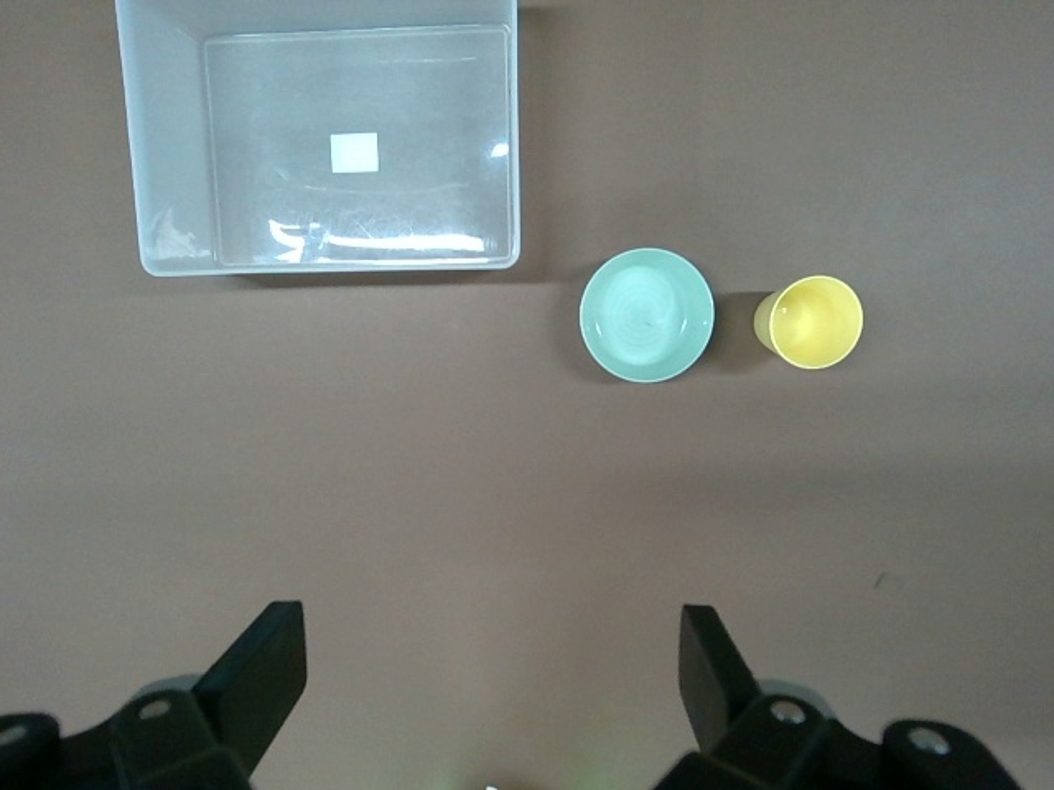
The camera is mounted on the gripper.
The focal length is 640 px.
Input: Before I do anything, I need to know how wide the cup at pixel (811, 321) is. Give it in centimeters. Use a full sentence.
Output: Width-wise, the cup at pixel (811, 321) comes in at 9 centimeters.
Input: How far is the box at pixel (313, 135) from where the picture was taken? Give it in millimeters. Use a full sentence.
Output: From where the picture was taken, the box at pixel (313, 135) is about 606 millimeters away.
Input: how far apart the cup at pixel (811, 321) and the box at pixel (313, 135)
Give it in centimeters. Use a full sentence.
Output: The cup at pixel (811, 321) and the box at pixel (313, 135) are 50 centimeters apart.
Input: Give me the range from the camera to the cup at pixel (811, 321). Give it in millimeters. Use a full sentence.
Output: The camera is separated from the cup at pixel (811, 321) by 576 millimeters.
